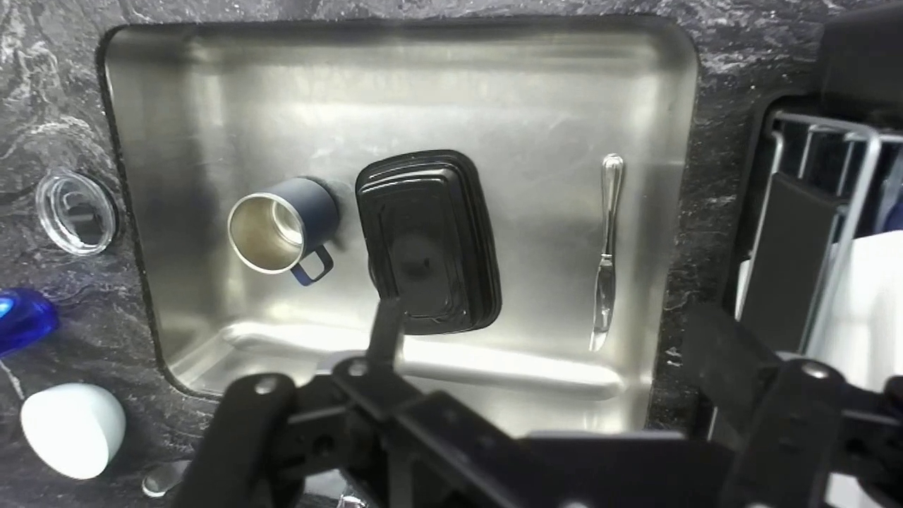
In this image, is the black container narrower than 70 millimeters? no
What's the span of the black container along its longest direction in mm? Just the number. 215
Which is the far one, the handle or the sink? handle
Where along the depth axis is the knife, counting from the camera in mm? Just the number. 576
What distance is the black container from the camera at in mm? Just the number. 578
